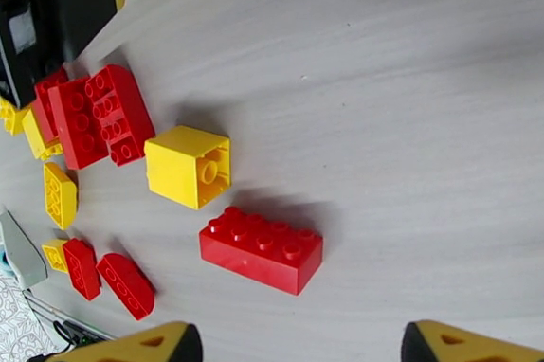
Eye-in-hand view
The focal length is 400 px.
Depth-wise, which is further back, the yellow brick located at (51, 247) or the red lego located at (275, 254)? Of the yellow brick located at (51, 247) and the red lego located at (275, 254), the one farther from the camera is the yellow brick.
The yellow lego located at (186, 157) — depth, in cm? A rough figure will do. From the lens, the yellow lego located at (186, 157) is about 20 cm away.
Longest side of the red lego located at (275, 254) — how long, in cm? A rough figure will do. Physically, the red lego located at (275, 254) is about 6 cm in length.
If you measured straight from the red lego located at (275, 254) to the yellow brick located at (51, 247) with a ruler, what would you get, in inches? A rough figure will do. The actual distance between the red lego located at (275, 254) and the yellow brick located at (51, 247) is close to 12 in.
